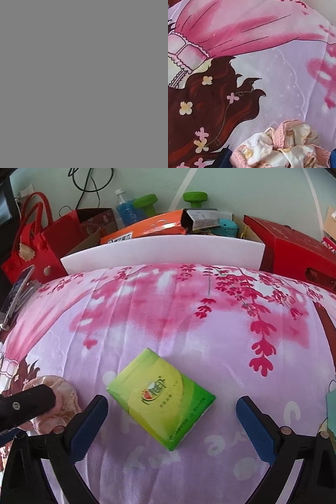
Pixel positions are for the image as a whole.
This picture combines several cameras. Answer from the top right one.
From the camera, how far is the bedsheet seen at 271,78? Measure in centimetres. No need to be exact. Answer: Looks like 15 centimetres.
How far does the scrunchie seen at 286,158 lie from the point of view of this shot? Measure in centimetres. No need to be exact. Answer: 10 centimetres, roughly.
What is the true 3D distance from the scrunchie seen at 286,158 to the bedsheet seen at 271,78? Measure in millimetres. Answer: About 80 millimetres, straight-line.
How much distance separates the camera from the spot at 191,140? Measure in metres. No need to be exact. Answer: It's 0.11 metres away.
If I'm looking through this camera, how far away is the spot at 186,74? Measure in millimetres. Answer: 135 millimetres from the camera.
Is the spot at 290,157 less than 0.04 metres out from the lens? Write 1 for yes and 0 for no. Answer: 0
